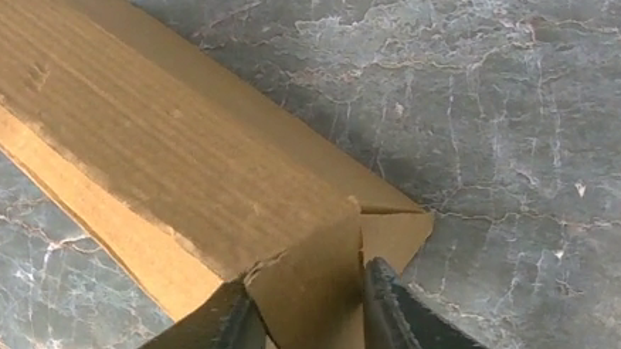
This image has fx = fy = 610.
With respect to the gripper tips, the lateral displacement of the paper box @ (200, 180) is 2.7 centimetres left.
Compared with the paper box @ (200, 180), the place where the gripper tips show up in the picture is lower.
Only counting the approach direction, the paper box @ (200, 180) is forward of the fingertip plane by 1.3 centimetres.
